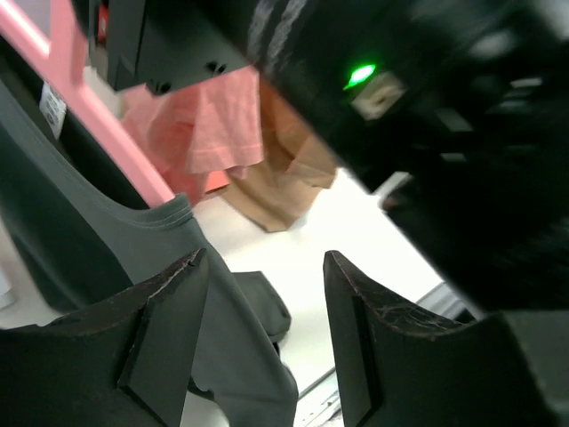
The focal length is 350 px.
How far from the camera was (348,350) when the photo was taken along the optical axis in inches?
3.84

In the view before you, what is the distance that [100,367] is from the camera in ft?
0.204

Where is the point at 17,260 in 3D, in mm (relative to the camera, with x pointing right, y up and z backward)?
(-330, -55, -437)

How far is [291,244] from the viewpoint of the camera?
1.902ft

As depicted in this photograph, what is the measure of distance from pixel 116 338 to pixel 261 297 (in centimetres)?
43.5

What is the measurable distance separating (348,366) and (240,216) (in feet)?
1.614

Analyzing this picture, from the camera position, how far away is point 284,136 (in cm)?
58.6

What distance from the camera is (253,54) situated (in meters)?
0.070

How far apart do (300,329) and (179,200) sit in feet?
1.237

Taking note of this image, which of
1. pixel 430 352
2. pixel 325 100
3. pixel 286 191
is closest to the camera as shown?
pixel 430 352

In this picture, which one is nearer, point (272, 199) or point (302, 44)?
point (302, 44)

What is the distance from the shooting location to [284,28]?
6.2cm

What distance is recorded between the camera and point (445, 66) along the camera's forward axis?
0.179 feet

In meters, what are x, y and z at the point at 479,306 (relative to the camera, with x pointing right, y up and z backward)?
(0.039, -0.018, -0.068)

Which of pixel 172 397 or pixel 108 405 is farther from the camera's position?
pixel 172 397

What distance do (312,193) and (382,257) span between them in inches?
6.74

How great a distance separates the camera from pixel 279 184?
635 millimetres
